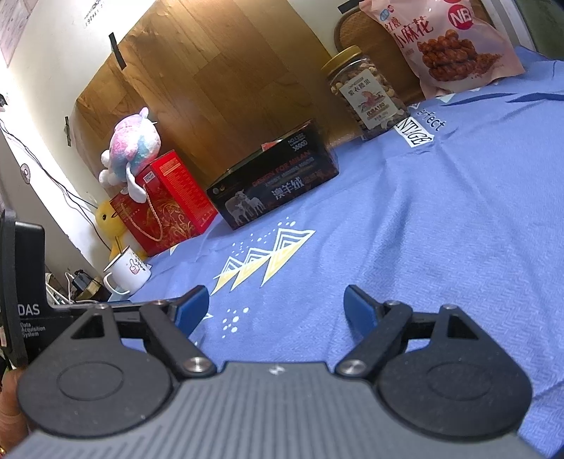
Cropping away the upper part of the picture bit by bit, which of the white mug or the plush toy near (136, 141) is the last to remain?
The white mug.
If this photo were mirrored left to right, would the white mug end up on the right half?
Yes.
